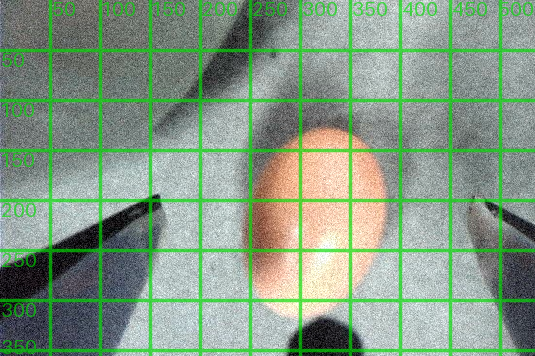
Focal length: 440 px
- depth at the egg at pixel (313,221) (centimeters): 12.5
